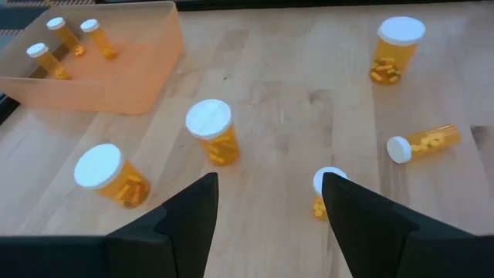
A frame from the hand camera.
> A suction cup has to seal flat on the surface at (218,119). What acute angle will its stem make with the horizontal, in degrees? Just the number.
88
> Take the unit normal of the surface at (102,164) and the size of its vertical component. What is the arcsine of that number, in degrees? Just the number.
89
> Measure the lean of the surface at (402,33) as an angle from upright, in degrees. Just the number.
83
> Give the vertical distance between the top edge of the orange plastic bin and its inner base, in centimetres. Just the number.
6.2
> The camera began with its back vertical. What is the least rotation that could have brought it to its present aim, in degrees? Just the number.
54
